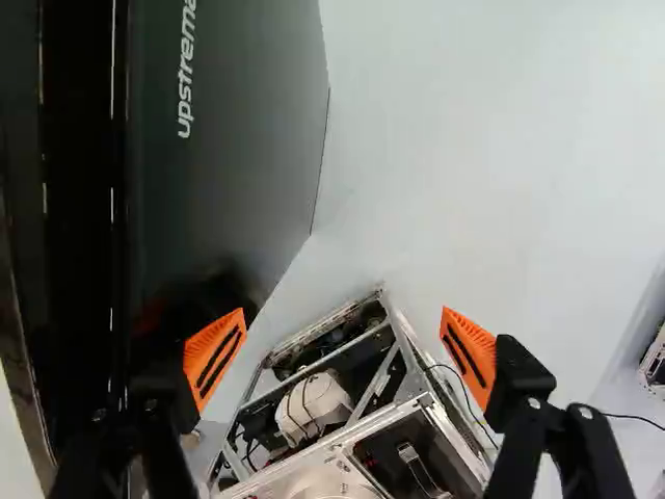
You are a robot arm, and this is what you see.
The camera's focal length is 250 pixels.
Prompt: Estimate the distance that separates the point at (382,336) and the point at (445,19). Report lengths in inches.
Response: 36 in

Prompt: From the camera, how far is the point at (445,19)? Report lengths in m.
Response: 0.71 m

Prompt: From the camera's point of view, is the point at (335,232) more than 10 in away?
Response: yes

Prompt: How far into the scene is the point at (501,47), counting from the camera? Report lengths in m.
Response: 0.73 m

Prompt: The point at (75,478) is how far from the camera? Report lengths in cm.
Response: 8 cm

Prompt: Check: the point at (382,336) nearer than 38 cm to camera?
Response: no

